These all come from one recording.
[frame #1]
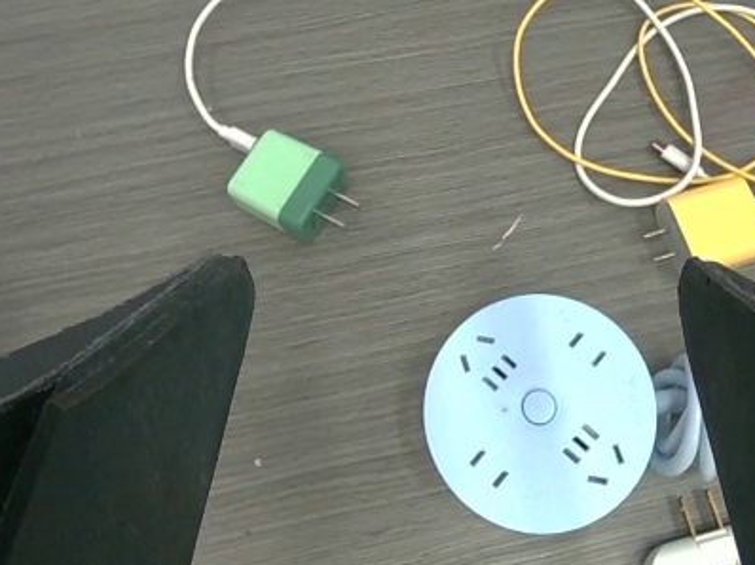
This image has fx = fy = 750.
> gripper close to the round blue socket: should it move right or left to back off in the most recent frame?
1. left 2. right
1
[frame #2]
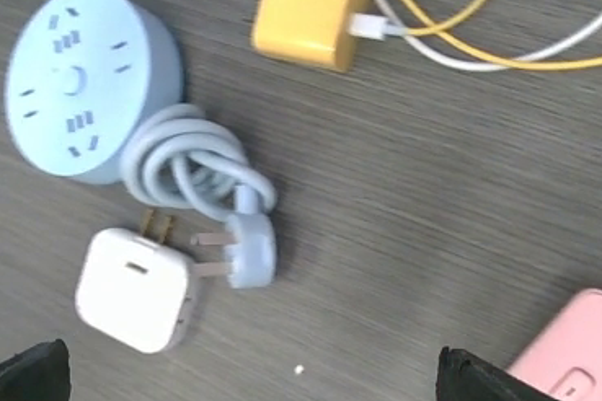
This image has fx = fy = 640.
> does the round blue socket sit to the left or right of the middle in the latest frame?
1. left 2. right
1
